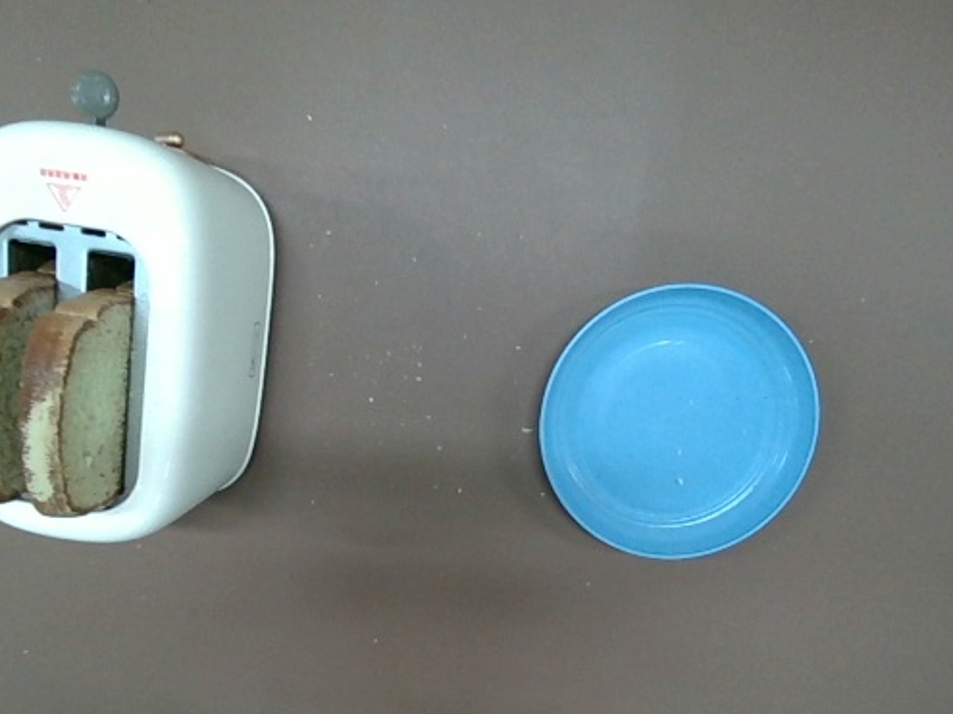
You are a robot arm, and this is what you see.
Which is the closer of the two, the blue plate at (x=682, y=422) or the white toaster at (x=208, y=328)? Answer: The white toaster
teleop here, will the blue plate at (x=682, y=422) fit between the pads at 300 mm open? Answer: Yes
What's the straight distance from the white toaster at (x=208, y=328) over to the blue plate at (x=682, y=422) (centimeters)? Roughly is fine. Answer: 34 cm
